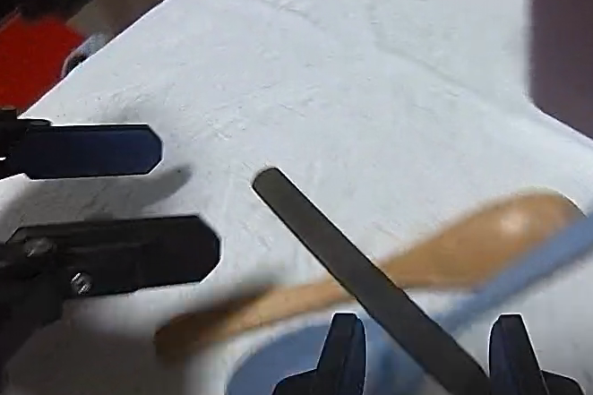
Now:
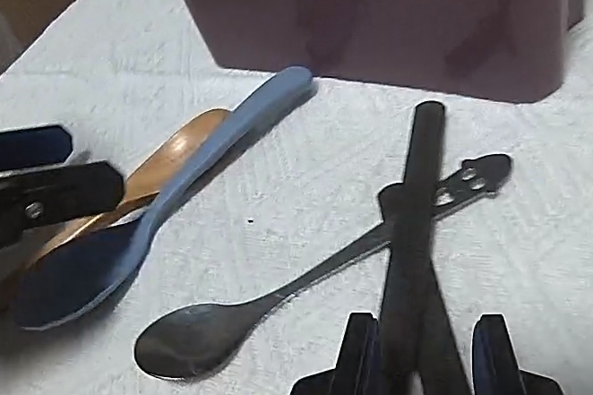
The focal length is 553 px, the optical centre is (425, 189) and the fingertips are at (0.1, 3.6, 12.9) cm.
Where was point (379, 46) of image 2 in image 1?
out of view
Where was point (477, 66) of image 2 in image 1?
out of view
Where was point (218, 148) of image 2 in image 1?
[565, 251]
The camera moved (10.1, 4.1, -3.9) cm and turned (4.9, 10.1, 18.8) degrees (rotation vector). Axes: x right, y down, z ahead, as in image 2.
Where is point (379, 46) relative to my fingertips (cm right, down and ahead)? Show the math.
In image 1: out of view, so can't triangulate
Estimated depth ≈ 21.1 cm
Right of the camera ≈ -1.8 cm
Down from the camera ≈ -5.6 cm
Offset = (right, down, depth) − fingertips = (-1.8, -5.6, 21.1) − (0.1, 3.6, 12.9) = (-1.9, -9.2, 8.2) cm
If I closed now, would that point be between the fingertips? no
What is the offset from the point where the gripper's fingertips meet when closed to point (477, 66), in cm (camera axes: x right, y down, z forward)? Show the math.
In image 1: out of view, so can't triangulate
Estimated depth ≈ 20.0 cm
Right of the camera = (x − centre x) × depth / focal length = (477 − 425) × 20.0 / 553 = 1.9 cm
Down from the camera = (y − centre y) × depth / focal length = (66 − 189) × 20.0 / 553 = -4.4 cm
Offset = (right, down, depth) − fingertips = (1.9, -4.4, 20.0) − (0.1, 3.6, 12.9) = (1.8, -8.0, 7.1) cm
If I closed now, would that point be between the fingertips? no
